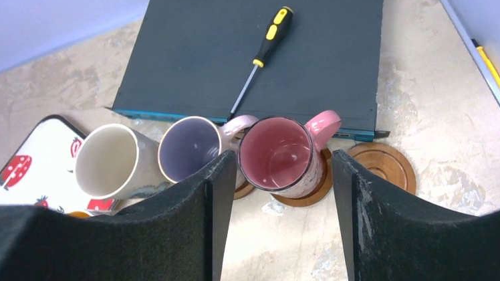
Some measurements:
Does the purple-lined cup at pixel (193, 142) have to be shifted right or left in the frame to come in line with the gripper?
right
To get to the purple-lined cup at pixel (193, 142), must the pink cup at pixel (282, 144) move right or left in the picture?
left
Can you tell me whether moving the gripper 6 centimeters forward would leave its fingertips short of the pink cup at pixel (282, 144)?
yes
